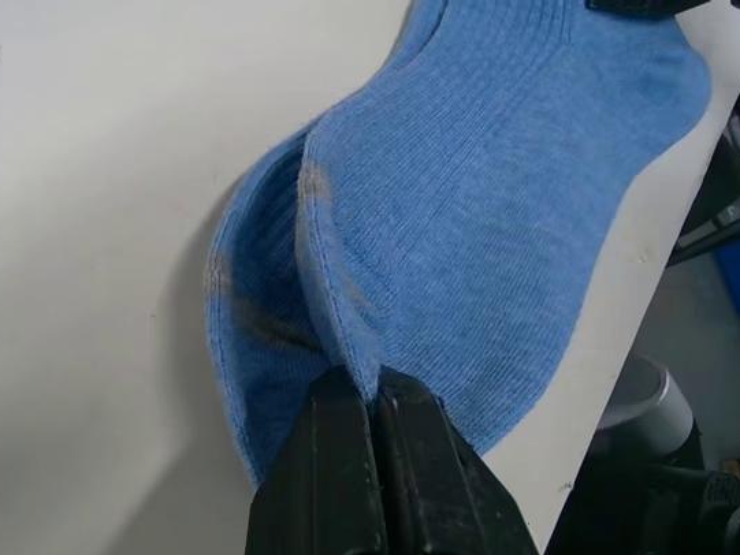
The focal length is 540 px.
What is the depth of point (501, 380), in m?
0.119
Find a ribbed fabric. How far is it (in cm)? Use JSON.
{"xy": [460, 192], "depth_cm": 13.6}
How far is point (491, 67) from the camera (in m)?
0.158
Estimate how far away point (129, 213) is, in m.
0.110
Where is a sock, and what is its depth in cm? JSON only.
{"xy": [264, 345], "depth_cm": 10.3}
